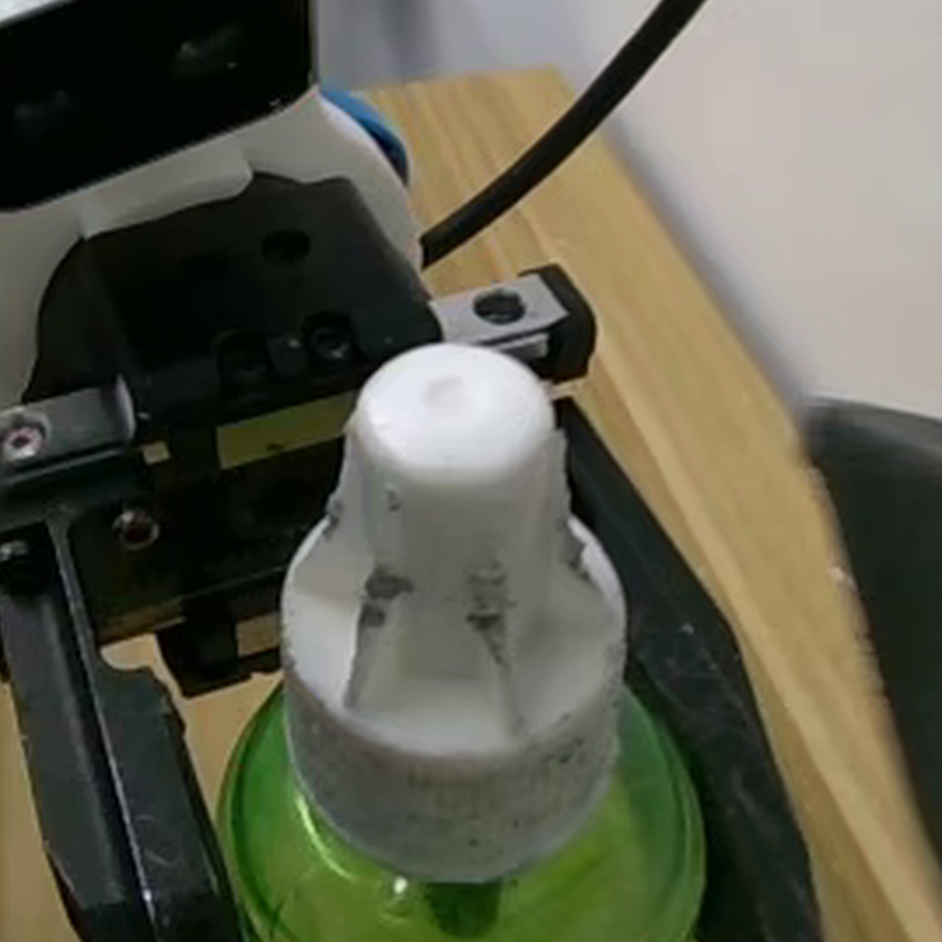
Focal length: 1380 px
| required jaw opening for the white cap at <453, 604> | 26mm |
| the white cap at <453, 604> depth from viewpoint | 100mm |
